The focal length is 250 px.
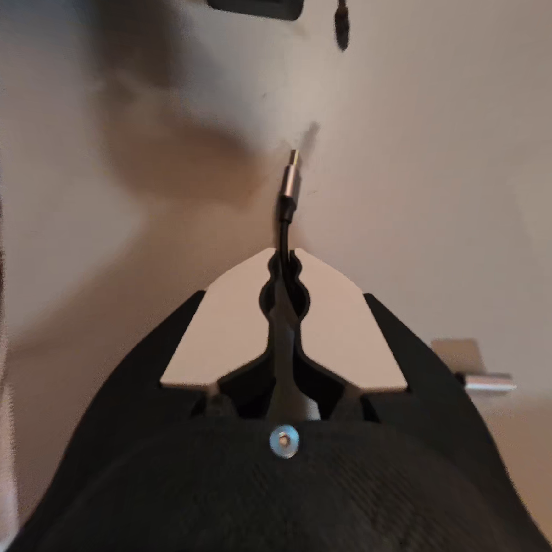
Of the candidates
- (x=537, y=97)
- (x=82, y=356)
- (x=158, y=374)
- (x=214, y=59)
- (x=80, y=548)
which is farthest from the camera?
(x=537, y=97)

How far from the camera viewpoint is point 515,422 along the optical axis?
157 mm

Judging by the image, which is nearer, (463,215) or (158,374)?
(158,374)

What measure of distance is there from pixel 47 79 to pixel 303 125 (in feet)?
0.506

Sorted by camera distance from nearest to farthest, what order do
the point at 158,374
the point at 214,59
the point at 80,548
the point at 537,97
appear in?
the point at 80,548 → the point at 158,374 → the point at 214,59 → the point at 537,97

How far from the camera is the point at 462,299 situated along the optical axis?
0.162 meters

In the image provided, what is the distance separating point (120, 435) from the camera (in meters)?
0.057

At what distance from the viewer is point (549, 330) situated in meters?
0.166

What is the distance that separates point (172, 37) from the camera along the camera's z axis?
160mm

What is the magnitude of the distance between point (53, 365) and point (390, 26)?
308 mm

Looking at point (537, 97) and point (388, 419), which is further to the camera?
point (537, 97)

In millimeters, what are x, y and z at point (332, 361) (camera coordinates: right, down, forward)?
(16, 24, 72)

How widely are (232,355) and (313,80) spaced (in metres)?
0.187

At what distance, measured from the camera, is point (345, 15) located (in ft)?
0.365

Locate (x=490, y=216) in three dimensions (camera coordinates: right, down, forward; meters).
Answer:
(0.152, -0.042, 0.171)

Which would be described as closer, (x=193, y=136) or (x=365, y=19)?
(x=193, y=136)

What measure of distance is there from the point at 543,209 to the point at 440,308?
113 mm

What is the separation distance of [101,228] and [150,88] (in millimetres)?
92

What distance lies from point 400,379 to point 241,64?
0.202 meters

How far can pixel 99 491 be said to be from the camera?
0.152 feet

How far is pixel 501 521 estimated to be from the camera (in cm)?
4.4

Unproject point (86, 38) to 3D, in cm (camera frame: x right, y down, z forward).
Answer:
(-11.5, -14.6, 15.4)

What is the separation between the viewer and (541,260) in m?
0.171
